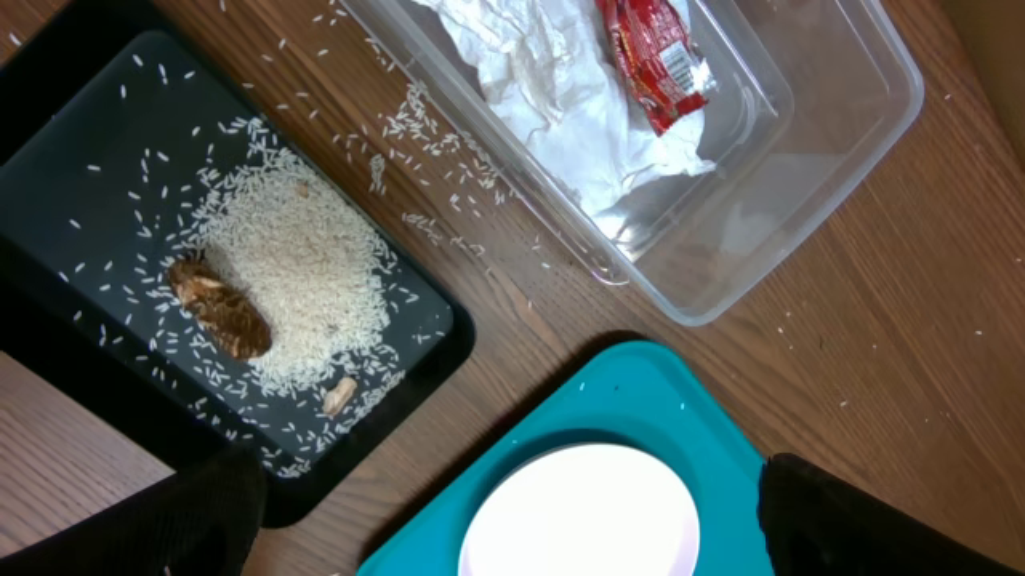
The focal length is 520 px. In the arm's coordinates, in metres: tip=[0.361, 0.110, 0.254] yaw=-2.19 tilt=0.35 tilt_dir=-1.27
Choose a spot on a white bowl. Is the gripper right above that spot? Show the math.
White bowl: at (588, 514)
Where the gripper would land: (431, 274)
Error right in the image ≈ 0.113 m
Error up in the image ≈ -0.186 m
Image right, in the arm's axes = (cos(yaw), sin(yaw)) = (cos(-2.19), sin(-2.19)) = (-0.580, -0.814)
Image up, in the arm's axes = (-sin(yaw), cos(yaw)) = (0.814, -0.580)
Move = error right × image right + error up × image up = 0.113 × (-0.580, -0.814) + (-0.186) × (0.814, -0.580) = (-0.217, 0.016) m
Target = tip + move = (0.361, 0.110) + (-0.217, 0.016) = (0.144, 0.126) m
Length of the move = √((-0.217)² + 0.016²) = 0.218 m
Lined up (within 0.02 m)? 0.218 ≥ 0.02, so no
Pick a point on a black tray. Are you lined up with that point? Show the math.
Black tray: at (80, 128)
Where the gripper would land: (431, 274)
Error right in the image ≈ -0.189 m
Error up in the image ≈ 0.085 m
Image right, in the arm's axes = (cos(yaw), sin(yaw)) = (cos(-2.19), sin(-2.19)) = (-0.580, -0.814)
Image up, in the arm's axes = (-sin(yaw), cos(yaw)) = (0.814, -0.580)
Move = error right × image right + error up × image up = -0.189 × (-0.580, -0.814) + 0.085 × (0.814, -0.580) = (0.179, 0.105) m
Target = tip + move = (0.361, 0.110) + (0.179, 0.105) = (0.540, 0.215) m
Length of the move = √(0.179² + 0.105²) = 0.208 m
Lined up (within 0.02 m)? 0.208 ≥ 0.02, so no
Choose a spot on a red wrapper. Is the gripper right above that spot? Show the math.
Red wrapper: at (663, 66)
Where the gripper would land: (431, 274)
Error right in the image ≈ 0.140 m
Error up in the image ≈ 0.129 m
Image right, in the arm's axes = (cos(yaw), sin(yaw)) = (cos(-2.19), sin(-2.19)) = (-0.580, -0.814)
Image up, in the arm's axes = (-sin(yaw), cos(yaw)) = (0.814, -0.580)
Move = error right × image right + error up × image up = 0.140 × (-0.580, -0.814) + 0.129 × (0.814, -0.580) = (0.024, -0.189) m
Target = tip + move = (0.361, 0.110) + (0.024, -0.189) = (0.385, -0.079) m
Length of the move = √(0.024² + (-0.189)²) = 0.191 m
Lined up (within 0.02 m)? 0.191 ≥ 0.02, so no
